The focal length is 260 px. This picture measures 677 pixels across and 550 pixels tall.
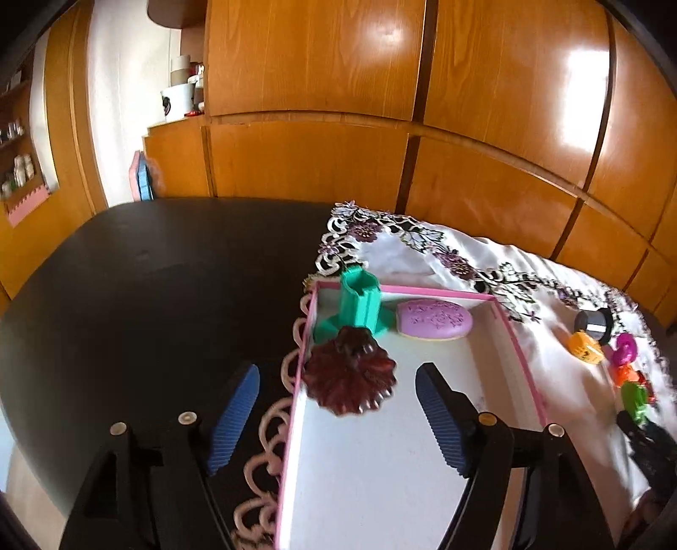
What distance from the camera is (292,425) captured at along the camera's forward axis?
14.4cm

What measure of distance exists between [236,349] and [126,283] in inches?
8.45

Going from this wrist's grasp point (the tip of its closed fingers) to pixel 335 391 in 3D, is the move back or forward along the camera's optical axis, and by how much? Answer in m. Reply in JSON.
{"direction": "forward", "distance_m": 0.026}

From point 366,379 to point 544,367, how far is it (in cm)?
21.5

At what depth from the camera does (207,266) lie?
0.980ft

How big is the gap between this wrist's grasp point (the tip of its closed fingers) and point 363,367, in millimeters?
41

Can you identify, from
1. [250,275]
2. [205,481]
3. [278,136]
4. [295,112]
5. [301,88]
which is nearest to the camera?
[205,481]

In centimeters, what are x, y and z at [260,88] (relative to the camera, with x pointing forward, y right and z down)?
(32.6, -13.1, -35.7)

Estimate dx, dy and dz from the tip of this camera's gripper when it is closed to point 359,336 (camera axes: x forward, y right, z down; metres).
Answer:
(0.019, 0.014, -0.011)

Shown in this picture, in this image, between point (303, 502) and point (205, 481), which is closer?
point (205, 481)

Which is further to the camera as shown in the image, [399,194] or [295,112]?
[399,194]

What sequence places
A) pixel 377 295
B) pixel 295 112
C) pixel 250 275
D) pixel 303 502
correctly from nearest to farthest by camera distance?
pixel 303 502
pixel 377 295
pixel 250 275
pixel 295 112

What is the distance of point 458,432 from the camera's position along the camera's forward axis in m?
0.066

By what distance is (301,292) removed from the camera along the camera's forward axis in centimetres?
27.4

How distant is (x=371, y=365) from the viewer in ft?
0.550

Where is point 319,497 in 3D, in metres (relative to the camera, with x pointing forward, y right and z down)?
(0.129, -0.011, 0.130)

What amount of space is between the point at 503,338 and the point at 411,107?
14.30 inches

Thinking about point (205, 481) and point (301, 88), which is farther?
point (301, 88)

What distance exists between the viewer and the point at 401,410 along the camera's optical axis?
7.03 inches

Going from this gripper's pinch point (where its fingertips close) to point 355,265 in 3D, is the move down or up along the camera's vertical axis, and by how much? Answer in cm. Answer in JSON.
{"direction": "up", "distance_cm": 7.1}

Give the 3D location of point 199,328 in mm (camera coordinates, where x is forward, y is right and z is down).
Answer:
(229, -134, 32)

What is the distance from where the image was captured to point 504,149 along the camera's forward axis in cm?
32.7

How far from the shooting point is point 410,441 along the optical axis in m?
0.160

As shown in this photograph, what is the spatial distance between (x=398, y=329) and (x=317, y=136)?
1.160 ft

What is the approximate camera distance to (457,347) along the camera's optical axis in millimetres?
222

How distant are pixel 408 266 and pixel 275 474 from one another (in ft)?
0.866

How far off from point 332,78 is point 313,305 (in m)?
0.365
